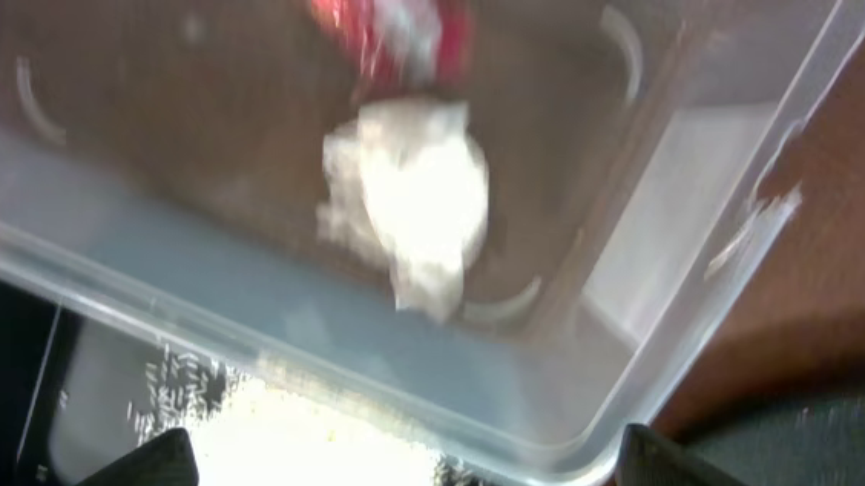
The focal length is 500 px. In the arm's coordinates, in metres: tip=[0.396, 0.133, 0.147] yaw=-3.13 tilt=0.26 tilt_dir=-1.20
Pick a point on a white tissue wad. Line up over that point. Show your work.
White tissue wad: at (404, 212)
Where the gripper would land: (439, 280)
Error right in the picture ~ -0.015 m
Error up in the picture ~ 0.034 m
Picture right, in the arm's axes = (cos(yaw), sin(yaw)) = (cos(-3.13), sin(-3.13)) = (-1.000, -0.012)
Picture up, in the arm's axes = (-sin(yaw), cos(yaw)) = (0.012, -1.000)
Move = error right * picture right + error up * picture up = -0.015 * (-1.000, -0.012) + 0.034 * (0.012, -1.000) = (0.015, -0.034) m
Target = tip + move = (0.396, 0.133) + (0.015, -0.034) = (0.411, 0.099) m
Length of the move = sqrt(0.015**2 + (-0.034)**2) = 0.037 m
Lined up before moving (within 0.02 m)? 0.037 >= 0.02, so no
